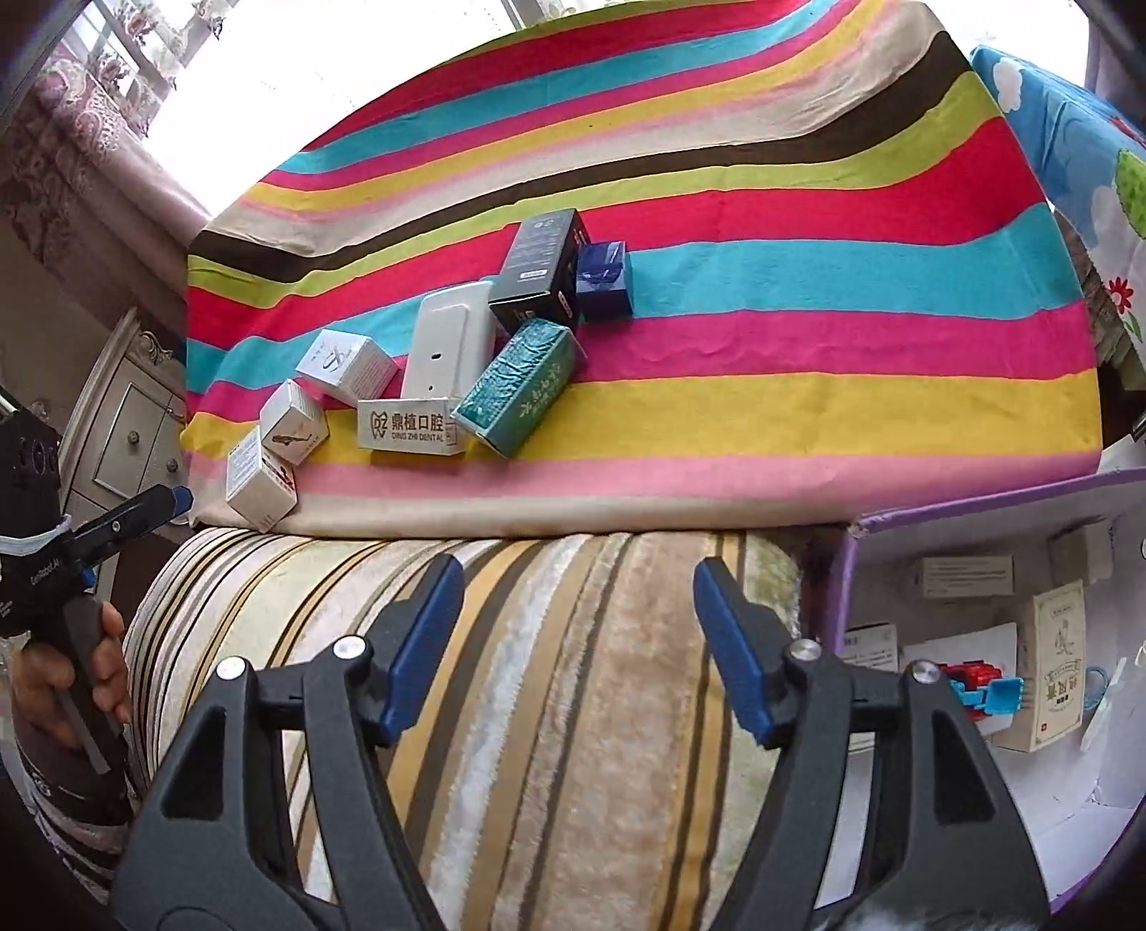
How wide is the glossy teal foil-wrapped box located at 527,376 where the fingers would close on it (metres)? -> Somewhere near 0.037 m.
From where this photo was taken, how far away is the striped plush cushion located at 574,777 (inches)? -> The striped plush cushion located at 574,777 sits about 3.7 in away.
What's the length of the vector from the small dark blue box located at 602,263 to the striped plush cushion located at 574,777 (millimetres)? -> Looks like 239 mm.
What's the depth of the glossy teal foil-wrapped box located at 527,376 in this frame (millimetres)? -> I'd say 208 mm.
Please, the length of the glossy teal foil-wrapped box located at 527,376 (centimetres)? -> Maybe 6.9 cm.
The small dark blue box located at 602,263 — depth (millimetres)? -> It's about 235 mm away.
